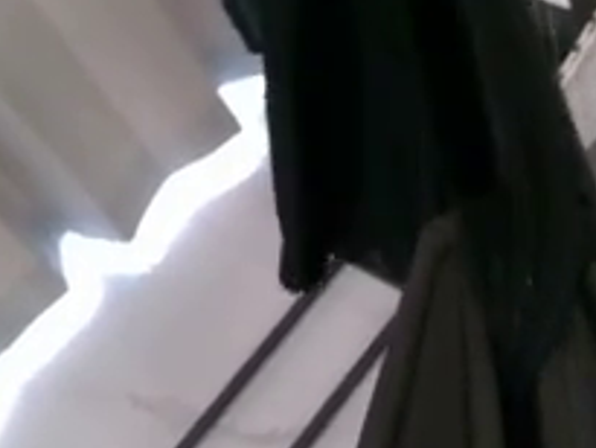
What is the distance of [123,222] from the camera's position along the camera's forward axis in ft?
4.923

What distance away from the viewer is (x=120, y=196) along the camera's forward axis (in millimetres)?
1482

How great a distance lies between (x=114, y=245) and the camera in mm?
1501

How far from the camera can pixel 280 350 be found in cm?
130.0

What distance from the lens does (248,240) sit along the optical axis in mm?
1439

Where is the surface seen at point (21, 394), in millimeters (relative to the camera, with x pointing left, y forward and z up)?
(388, 1403, -245)

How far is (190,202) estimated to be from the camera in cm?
151.8

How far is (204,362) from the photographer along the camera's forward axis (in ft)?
4.389

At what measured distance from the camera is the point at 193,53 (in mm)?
1474

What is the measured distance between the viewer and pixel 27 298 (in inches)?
56.62
